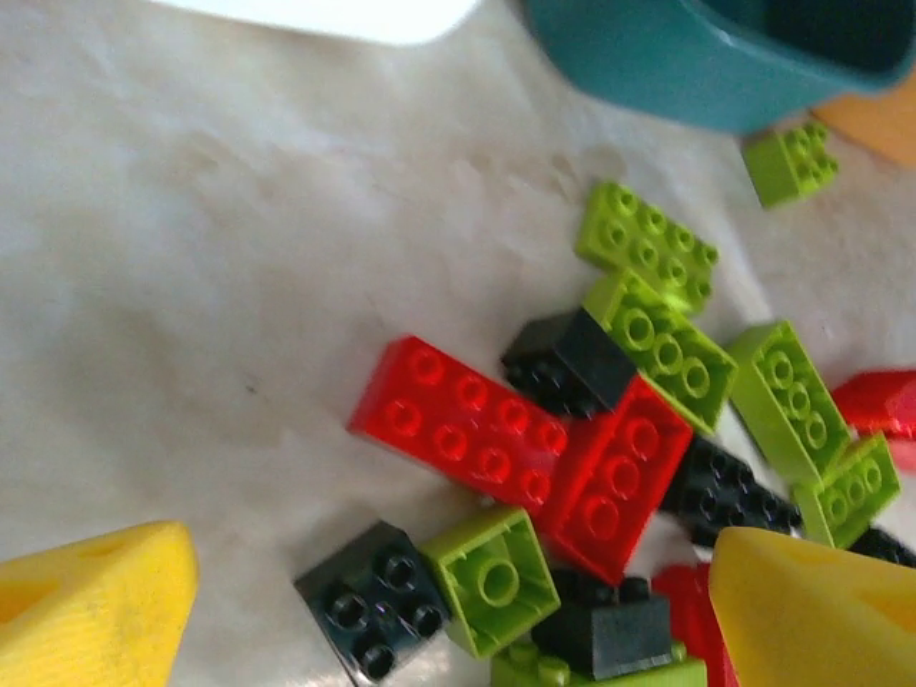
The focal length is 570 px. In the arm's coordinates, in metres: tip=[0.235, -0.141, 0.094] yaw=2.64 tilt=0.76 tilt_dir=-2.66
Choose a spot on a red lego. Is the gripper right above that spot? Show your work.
Red lego: at (427, 407)
Spot straight below the gripper: (322, 503)
Error right in the image ≈ 0.024 m
Error up in the image ≈ 0.028 m
Image right, in the arm's axes = (cos(yaw), sin(yaw)) = (cos(2.64), sin(2.64)) = (-0.877, 0.481)
Image up, in the arm's axes = (-sin(yaw), cos(yaw)) = (-0.481, -0.877)
Move = error right × image right + error up × image up = 0.024 × (-0.877, 0.481) + 0.028 × (-0.481, -0.877) = (-0.035, -0.013) m
Target = tip + move = (0.235, -0.141) + (-0.035, -0.013) = (0.200, -0.154) m
Length of the move = √((-0.035)² + (-0.013)²) = 0.037 m
Lined up (within 0.02 m)? 0.037 ≥ 0.02, so no
